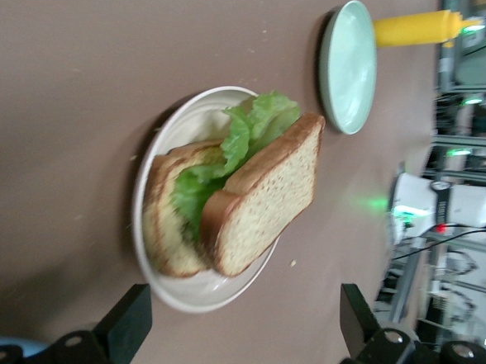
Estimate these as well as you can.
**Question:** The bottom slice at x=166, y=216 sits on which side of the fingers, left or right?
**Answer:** Going by the photo, left.

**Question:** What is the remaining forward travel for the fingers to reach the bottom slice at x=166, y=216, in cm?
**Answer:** Roughly 7.5 centimeters ahead of the tips.

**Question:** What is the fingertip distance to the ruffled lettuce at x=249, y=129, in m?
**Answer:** About 0.139 meters from the ruffled lettuce at x=249, y=129.

